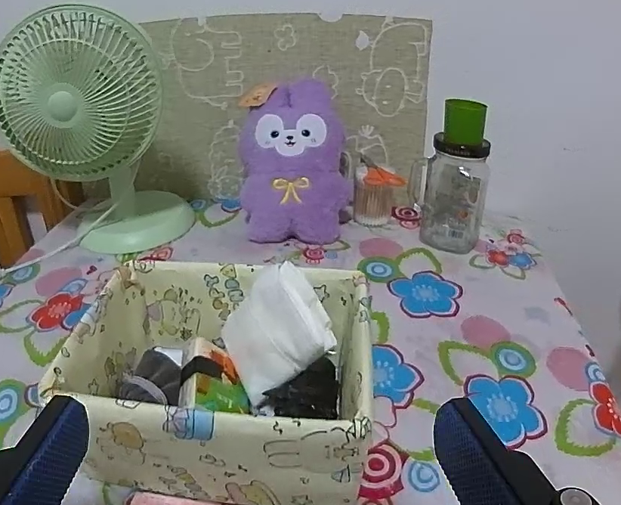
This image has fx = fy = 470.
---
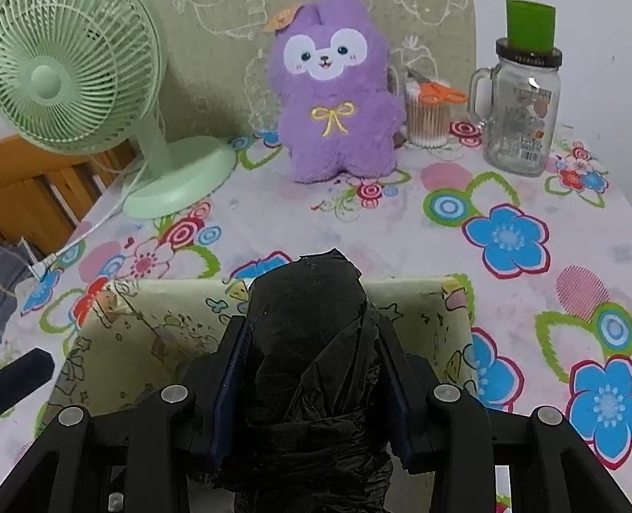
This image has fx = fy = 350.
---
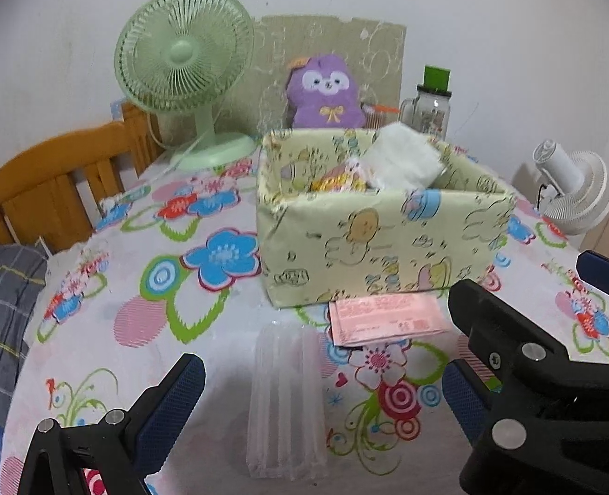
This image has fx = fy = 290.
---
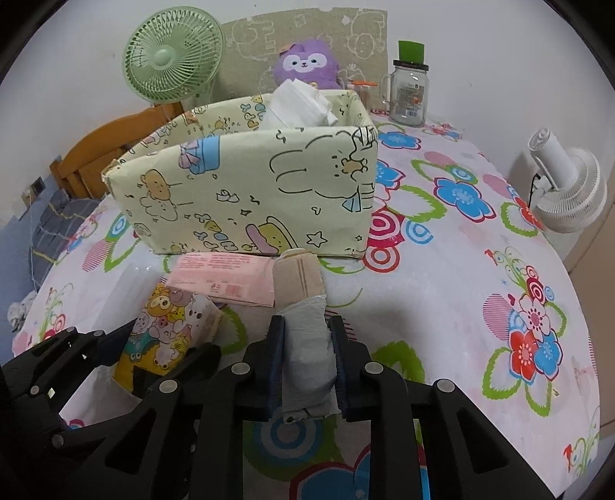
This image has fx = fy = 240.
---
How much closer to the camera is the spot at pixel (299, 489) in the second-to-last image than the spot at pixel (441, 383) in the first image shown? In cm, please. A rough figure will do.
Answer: 27 centimeters
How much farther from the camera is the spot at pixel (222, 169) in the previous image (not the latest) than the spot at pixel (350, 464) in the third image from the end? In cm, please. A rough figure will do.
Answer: 38 centimeters
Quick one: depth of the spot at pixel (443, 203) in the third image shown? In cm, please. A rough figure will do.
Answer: 17 centimeters
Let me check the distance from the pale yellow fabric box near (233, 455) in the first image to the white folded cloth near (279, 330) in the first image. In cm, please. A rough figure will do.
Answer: 10 centimeters
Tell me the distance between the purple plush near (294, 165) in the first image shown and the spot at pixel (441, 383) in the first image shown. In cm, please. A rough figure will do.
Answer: 32 centimeters
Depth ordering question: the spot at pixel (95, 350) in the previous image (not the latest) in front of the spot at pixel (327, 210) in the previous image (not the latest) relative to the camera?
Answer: no
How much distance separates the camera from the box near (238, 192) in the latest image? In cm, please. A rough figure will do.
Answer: 13 centimeters
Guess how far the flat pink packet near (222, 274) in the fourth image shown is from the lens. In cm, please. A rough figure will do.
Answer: 16 centimeters
